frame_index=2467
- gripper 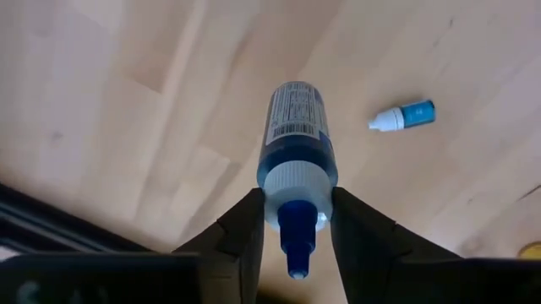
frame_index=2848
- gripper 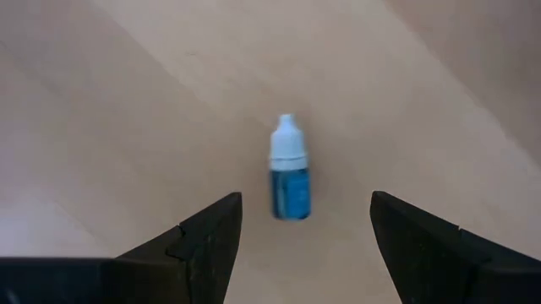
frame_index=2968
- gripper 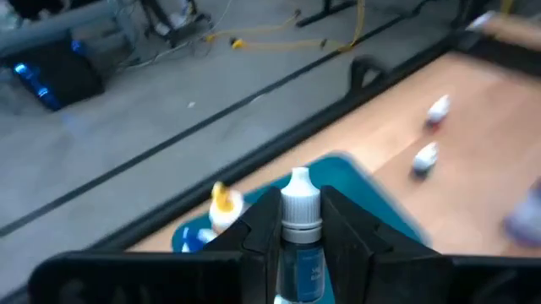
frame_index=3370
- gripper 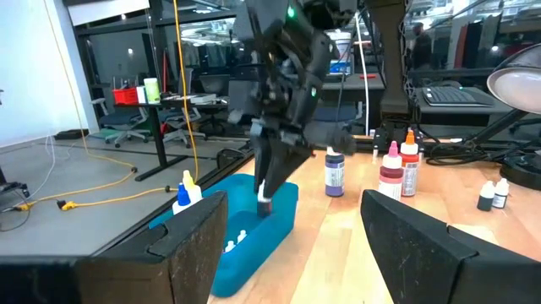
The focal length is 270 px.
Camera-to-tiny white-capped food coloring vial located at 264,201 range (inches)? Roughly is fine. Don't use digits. fourteen inches
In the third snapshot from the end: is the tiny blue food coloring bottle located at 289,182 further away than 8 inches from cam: no
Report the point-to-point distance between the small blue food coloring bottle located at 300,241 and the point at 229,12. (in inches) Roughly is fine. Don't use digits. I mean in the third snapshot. one hundred forty-five inches
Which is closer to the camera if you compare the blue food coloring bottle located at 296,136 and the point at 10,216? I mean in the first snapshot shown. the blue food coloring bottle located at 296,136
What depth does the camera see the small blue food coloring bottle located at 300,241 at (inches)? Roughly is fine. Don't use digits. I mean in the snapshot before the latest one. four inches
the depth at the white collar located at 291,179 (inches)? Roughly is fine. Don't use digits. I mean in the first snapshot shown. four inches
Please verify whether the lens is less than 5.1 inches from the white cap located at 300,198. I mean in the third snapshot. yes
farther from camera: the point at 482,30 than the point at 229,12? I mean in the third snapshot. no
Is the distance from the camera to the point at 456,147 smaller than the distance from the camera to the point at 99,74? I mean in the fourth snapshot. yes
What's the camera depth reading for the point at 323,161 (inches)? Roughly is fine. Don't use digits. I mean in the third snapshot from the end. six inches
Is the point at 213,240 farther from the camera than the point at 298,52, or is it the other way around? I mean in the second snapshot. the point at 298,52
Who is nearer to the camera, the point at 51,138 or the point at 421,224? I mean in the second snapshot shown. the point at 421,224
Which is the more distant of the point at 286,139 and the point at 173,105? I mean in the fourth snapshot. the point at 173,105
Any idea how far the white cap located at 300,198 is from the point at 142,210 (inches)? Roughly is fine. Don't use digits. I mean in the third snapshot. fifty-eight inches
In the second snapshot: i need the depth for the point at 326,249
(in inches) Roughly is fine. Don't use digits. six inches
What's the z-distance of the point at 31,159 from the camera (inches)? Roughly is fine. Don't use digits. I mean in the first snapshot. eleven inches
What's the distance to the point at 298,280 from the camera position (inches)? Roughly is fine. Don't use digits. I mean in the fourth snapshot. thirteen inches
